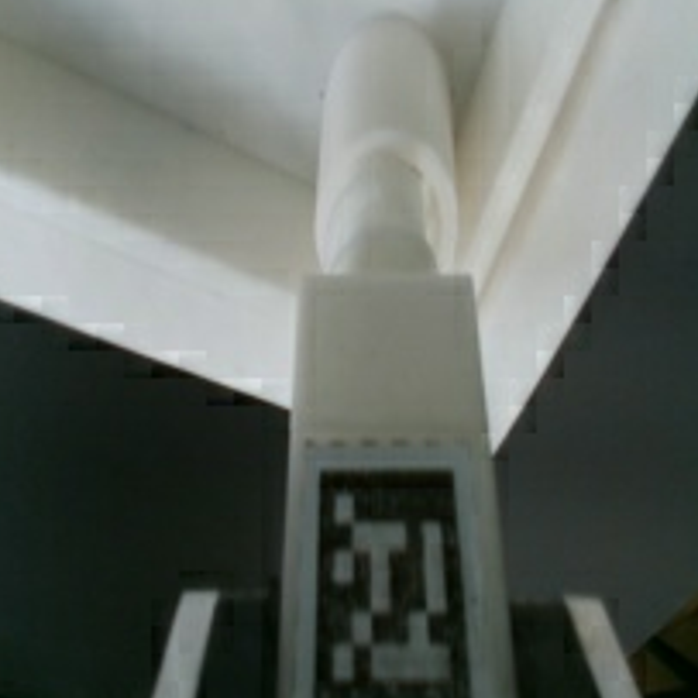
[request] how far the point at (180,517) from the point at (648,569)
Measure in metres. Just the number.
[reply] 0.204
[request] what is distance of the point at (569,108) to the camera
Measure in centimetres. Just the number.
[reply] 10.8
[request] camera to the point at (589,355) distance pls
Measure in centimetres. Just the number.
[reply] 18.1
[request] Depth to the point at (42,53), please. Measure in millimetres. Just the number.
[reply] 136
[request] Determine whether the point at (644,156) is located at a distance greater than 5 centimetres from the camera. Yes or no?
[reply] Yes.
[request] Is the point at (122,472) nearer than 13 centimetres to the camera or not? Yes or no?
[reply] No.
